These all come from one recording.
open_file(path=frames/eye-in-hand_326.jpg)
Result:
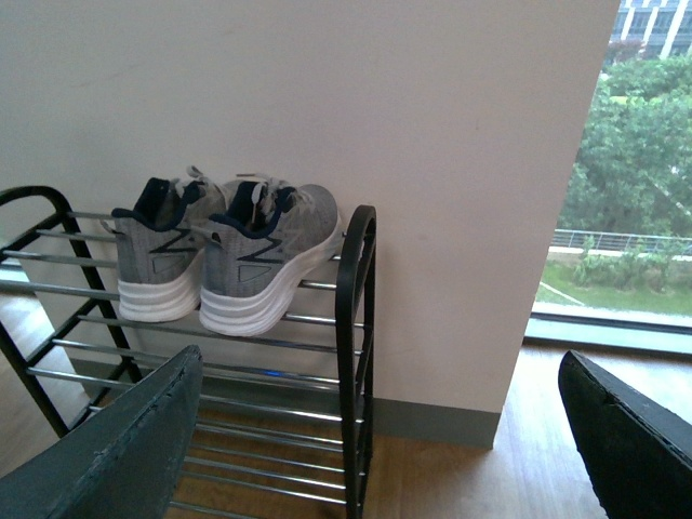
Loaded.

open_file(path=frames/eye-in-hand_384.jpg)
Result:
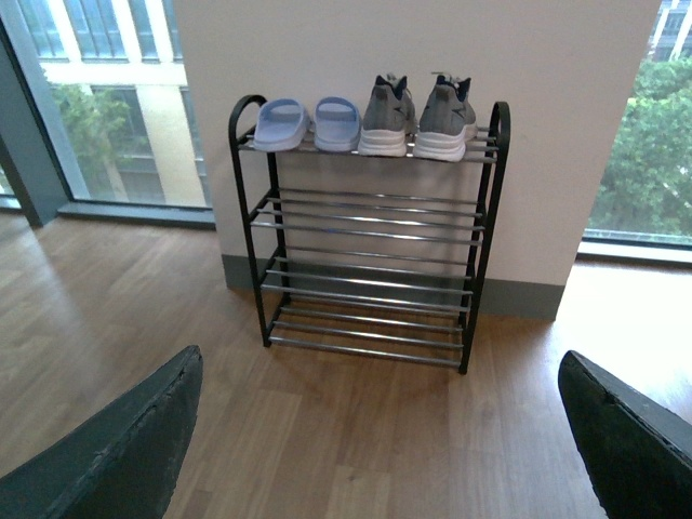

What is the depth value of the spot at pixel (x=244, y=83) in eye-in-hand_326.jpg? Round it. 0.52 metres.
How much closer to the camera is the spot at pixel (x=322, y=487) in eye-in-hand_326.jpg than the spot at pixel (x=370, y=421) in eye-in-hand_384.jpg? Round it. 0.13 metres.
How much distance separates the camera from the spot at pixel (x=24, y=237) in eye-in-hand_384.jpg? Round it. 1.64 metres.
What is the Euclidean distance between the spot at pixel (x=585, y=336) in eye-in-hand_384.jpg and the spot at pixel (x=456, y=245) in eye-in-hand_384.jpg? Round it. 0.42 metres.
